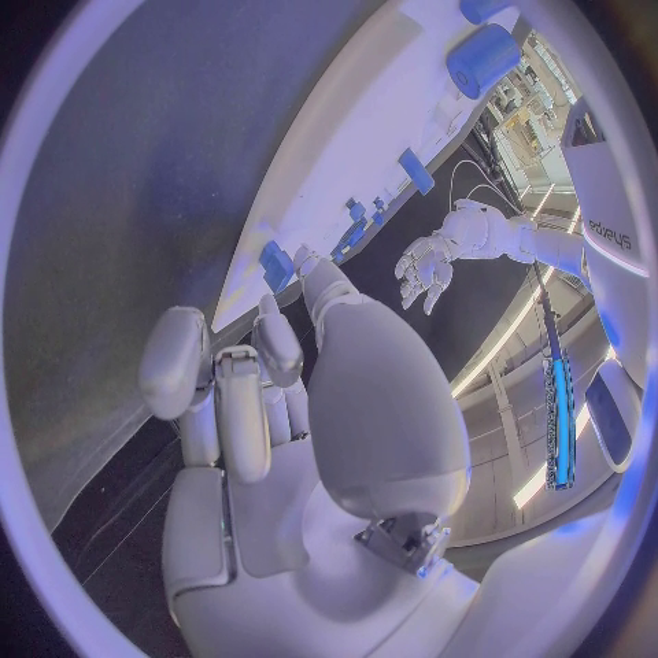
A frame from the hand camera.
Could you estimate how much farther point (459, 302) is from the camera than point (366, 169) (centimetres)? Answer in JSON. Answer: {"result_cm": 90.4}
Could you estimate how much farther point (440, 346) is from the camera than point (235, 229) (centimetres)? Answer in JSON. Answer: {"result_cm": 101.1}
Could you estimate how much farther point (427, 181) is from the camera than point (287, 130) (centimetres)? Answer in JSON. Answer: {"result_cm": 6.7}
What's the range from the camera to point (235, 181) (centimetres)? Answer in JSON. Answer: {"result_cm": 6.6}
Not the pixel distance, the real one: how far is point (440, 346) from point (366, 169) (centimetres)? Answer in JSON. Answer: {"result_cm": 127.0}
